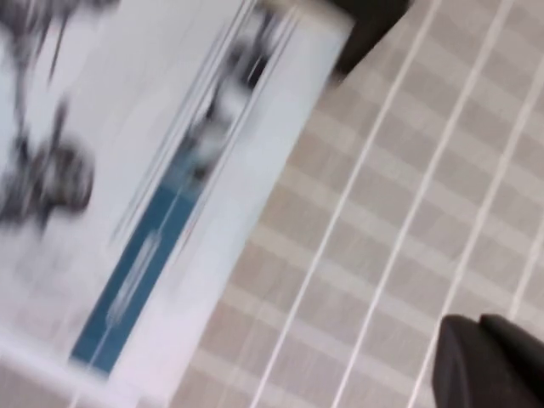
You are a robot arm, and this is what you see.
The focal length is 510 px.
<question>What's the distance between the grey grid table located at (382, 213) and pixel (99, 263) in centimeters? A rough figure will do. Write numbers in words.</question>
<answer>nineteen centimetres</answer>
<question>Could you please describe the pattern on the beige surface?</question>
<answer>It has a grid of pale crossing lines that form a checked pattern.</answer>
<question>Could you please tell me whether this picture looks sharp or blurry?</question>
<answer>The picture looks blurry.</answer>
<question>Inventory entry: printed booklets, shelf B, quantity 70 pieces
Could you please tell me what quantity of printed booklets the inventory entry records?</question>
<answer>70 pieces</answer>
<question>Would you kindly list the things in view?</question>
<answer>A white printed item, a checked surface, a black object at the top, and a dark gripper part</answer>
